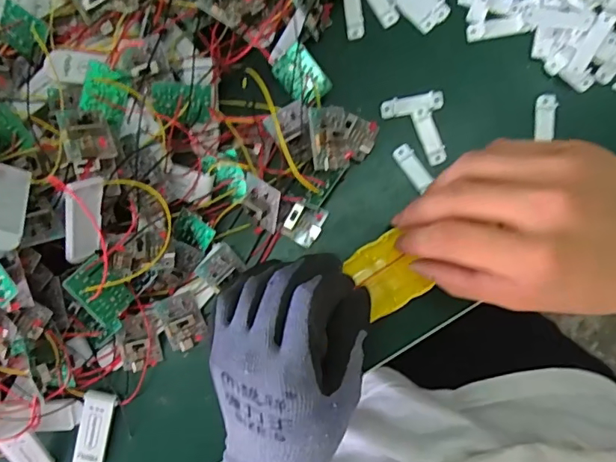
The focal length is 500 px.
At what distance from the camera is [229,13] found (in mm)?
294

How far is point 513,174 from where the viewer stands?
0.250 meters

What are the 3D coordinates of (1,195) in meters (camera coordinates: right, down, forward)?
(-0.164, -0.019, 0.255)

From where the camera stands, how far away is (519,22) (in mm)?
326

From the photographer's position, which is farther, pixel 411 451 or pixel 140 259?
pixel 411 451

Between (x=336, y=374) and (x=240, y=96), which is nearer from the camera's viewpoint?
(x=336, y=374)

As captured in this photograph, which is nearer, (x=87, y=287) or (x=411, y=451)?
(x=87, y=287)

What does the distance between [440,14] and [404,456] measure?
31.1 cm

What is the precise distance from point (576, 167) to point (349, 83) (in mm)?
148

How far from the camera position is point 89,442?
1.028ft

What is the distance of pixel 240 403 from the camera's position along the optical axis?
26.1 cm

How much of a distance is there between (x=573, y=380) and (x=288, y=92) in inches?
12.61

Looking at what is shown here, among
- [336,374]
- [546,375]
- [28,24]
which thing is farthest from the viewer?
[546,375]

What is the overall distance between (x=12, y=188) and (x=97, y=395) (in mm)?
146

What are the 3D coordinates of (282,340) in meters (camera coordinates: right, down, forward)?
(-0.013, 0.056, 0.249)

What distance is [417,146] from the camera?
329 mm

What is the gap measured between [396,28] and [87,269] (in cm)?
24.2

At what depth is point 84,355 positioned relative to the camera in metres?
0.315

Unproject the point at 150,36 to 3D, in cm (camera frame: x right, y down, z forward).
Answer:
(-9.4, -11.3, 29.9)

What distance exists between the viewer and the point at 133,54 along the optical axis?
0.300 meters

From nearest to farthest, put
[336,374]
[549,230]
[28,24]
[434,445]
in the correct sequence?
[549,230], [336,374], [28,24], [434,445]

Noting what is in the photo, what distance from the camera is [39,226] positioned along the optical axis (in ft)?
0.891

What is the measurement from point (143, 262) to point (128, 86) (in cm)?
10.4
